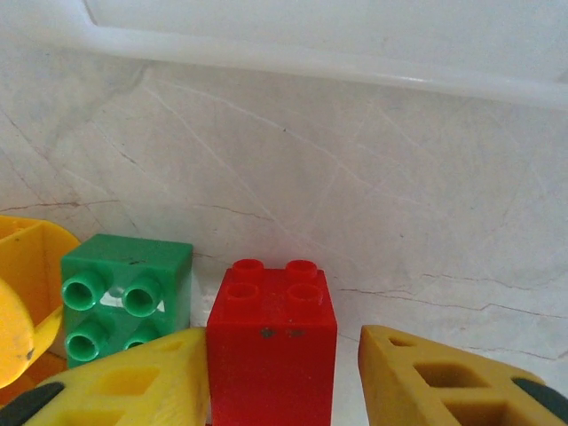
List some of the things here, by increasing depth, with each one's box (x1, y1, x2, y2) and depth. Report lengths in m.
red toy block: [206, 259, 337, 426]; 0.079 m
green toy block: [61, 234, 193, 367]; 0.093 m
white plastic tray: [0, 0, 568, 109]; 0.095 m
yellow plastic toy: [0, 216, 79, 388]; 0.103 m

